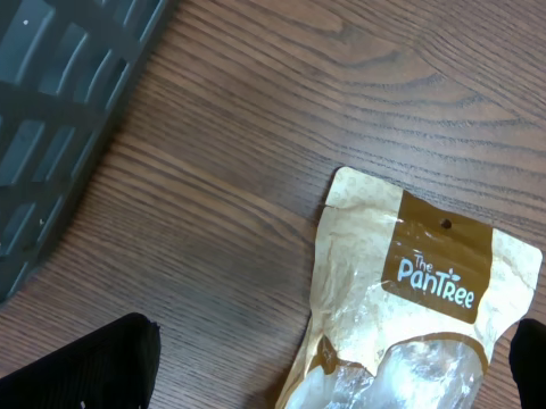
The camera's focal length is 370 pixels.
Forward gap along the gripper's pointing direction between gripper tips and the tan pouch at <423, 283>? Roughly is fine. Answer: ~10 centimetres
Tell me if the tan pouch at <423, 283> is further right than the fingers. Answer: Yes
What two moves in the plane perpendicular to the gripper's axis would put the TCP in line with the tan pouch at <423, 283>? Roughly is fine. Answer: Right: 6 centimetres and down: 6 centimetres
